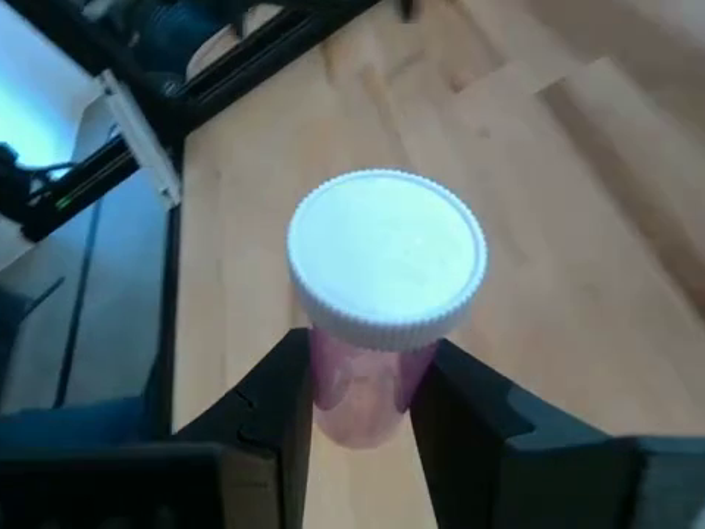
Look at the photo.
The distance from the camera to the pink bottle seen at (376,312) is 0.059 m.
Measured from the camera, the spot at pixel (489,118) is 0.324 m away.
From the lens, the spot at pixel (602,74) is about 0.297 m away.
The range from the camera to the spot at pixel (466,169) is 0.314 m.
